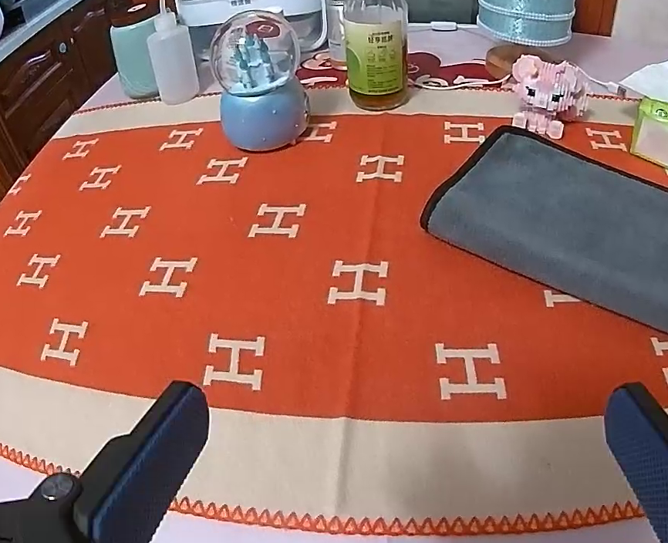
The depth at the snow globe at column 258, row 85 is 47.7 cm.
The vinegar bottle at column 376, row 38 appears at a camera distance of 47.4 cm.
The estimated depth of the pink block pig at column 548, row 92 from the camera is 45.7 cm.
Comparing how far the orange H-patterned tablecloth at column 251, row 270 and the spot at column 534, row 481 are from the camera, the nearer is the spot at column 534, row 481.
Comparing how far the spot at column 405, row 179 and the spot at column 42, row 31 are from the camera, the farther is the spot at column 42, row 31.
